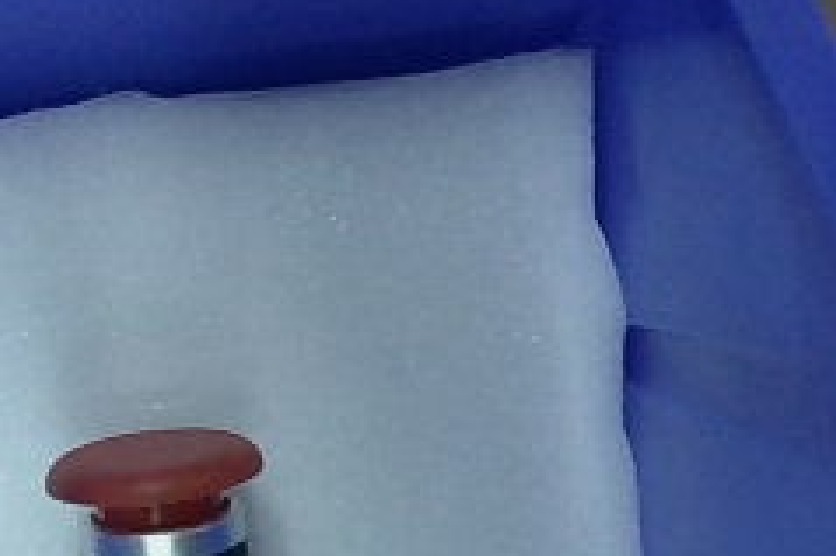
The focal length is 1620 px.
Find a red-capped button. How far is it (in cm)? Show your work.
Location: (148, 480)
Opposite edges: (47, 479), (246, 479)
Size in the image = 246 − 47 = 199 px
Physical size ≈ 3.4 cm
Depth = focal length × physical size ÷ size in the image = 1620 × 3.4 ÷ 199 = 27.7 cm
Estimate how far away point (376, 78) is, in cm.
30.2
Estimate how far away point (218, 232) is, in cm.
30.1
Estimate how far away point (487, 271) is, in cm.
30.2
